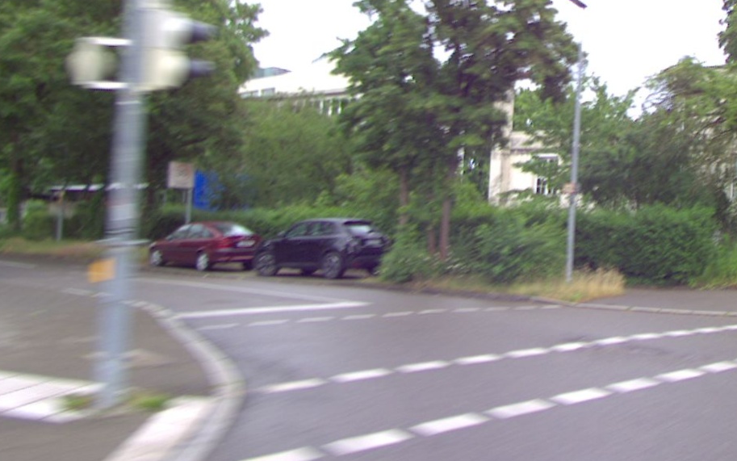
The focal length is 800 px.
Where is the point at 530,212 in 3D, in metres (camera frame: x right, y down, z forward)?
(4.17, -0.44, 20.27)

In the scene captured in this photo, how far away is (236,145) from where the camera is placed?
2796 cm

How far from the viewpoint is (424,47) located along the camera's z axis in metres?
17.3

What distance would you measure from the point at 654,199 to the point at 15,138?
27.1m

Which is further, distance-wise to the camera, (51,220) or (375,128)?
(51,220)

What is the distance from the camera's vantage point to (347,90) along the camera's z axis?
68.5 ft

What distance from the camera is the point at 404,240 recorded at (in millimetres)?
18896

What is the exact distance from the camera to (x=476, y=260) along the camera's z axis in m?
18.5

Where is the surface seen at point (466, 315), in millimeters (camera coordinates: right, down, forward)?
(1448, 1202, 11760)

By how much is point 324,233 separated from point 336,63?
4419 millimetres

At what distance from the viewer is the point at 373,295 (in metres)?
15.6

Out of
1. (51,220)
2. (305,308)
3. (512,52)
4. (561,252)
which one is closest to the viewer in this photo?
(305,308)

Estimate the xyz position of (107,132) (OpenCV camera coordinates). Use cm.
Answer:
(-865, -322, 2907)

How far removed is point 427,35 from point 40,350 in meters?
12.0

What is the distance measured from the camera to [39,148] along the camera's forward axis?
31.4 metres

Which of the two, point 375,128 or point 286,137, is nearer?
point 375,128

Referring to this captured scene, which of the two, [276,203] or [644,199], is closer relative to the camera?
[644,199]

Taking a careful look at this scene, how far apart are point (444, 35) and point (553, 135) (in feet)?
30.8

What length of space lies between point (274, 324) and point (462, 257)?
8.54m

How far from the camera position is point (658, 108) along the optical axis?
59.2ft

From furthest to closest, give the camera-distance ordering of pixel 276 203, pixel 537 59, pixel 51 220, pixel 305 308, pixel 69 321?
pixel 51 220 > pixel 276 203 > pixel 537 59 > pixel 305 308 > pixel 69 321

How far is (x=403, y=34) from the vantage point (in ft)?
59.5

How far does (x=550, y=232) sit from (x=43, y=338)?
532 inches
